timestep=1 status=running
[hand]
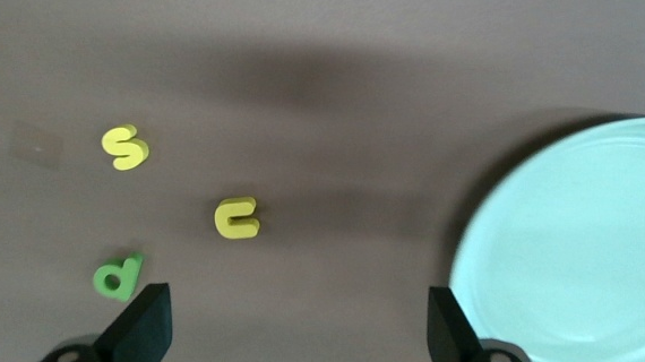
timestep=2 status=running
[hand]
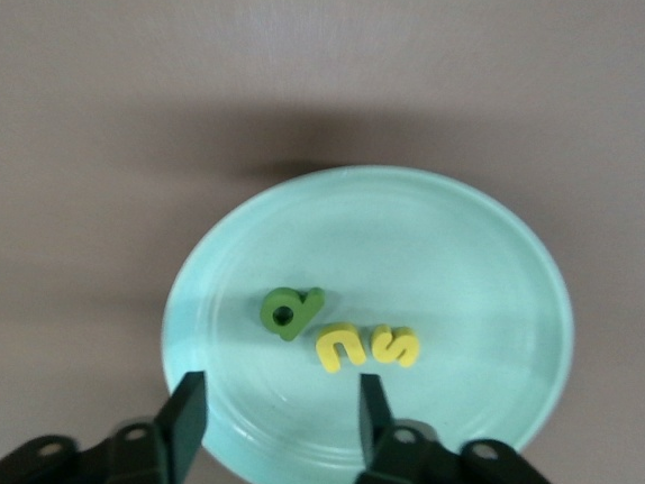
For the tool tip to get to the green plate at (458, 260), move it 8.2 centimeters right, 4.3 centimeters up and 5.6 centimeters forward.
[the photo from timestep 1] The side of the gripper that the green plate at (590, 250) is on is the right.
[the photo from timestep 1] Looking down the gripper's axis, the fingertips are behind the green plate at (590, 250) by 10.0 centimeters.
